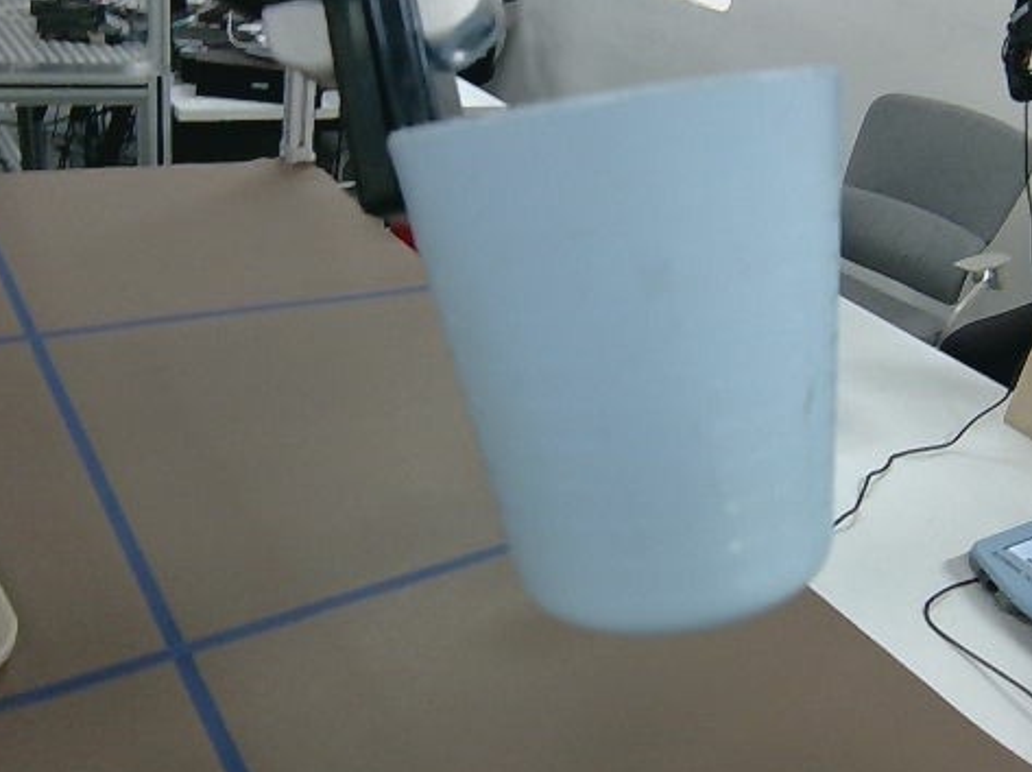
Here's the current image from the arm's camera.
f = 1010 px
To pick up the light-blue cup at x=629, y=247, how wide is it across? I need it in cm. ~8.3 cm.
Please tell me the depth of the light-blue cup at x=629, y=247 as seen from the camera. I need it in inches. ~7.7 in.
